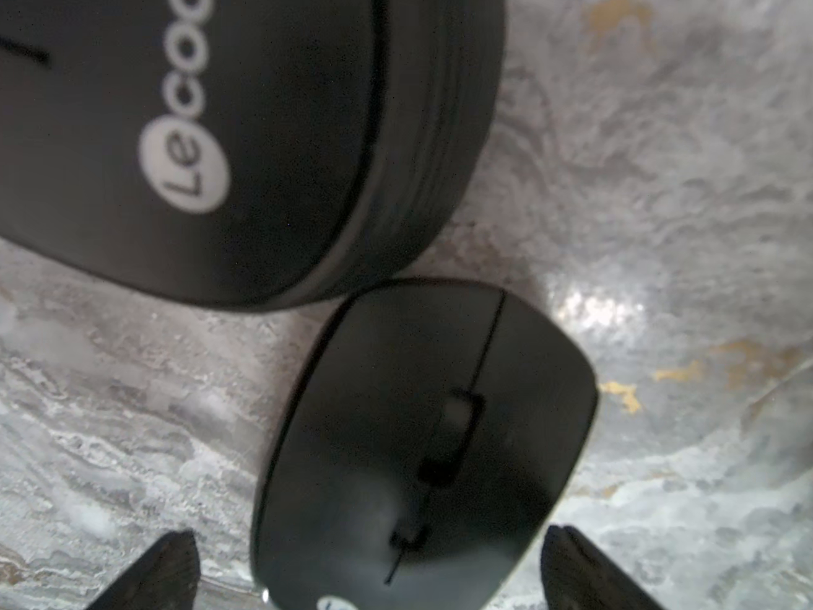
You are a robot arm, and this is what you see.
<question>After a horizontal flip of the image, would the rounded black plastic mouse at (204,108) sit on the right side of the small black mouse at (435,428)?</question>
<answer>Yes</answer>
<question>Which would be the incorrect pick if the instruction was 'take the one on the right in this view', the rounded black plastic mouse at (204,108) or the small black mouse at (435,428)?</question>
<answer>The rounded black plastic mouse</answer>
